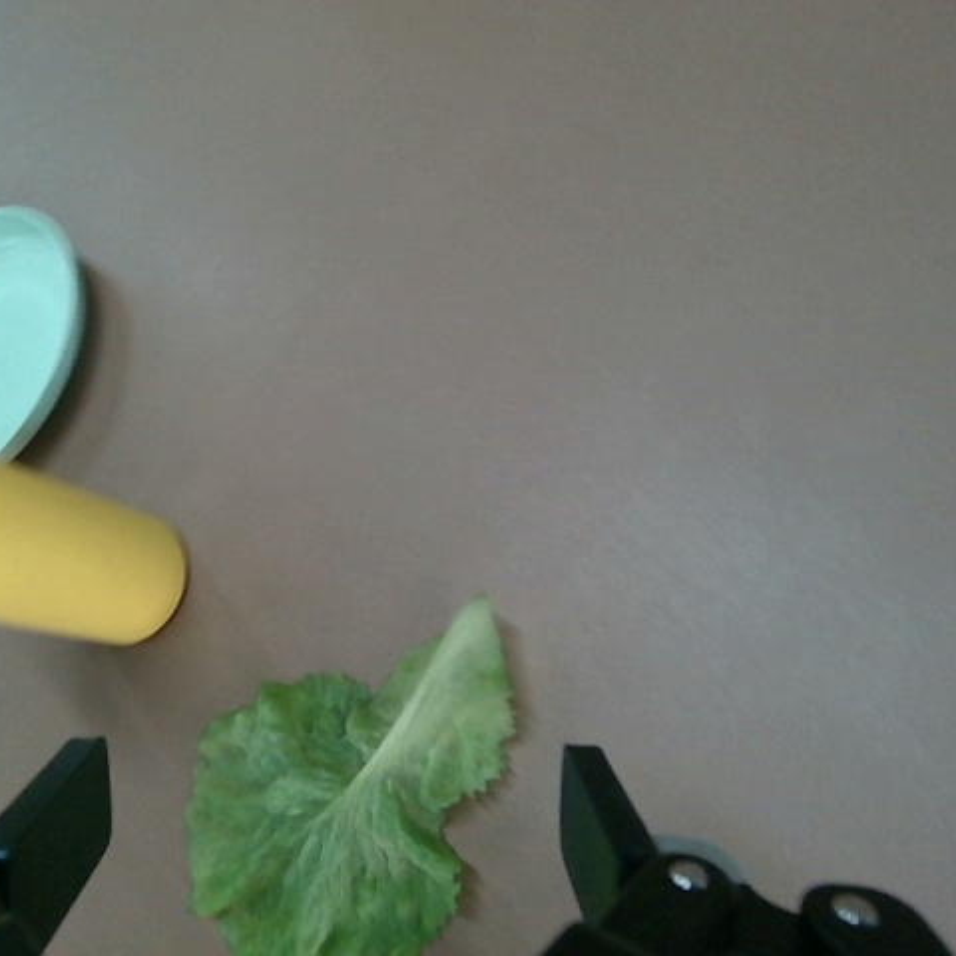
Before approaching the leaf at pixel column 361, row 799, how far must I move horizontally and vertically to be lined up? -> Right by 0.0 cm / down by 7.3 cm
how far ahead of the gripper tips is the leaf at pixel column 361, row 799 along its axis -> Around 11.6 cm
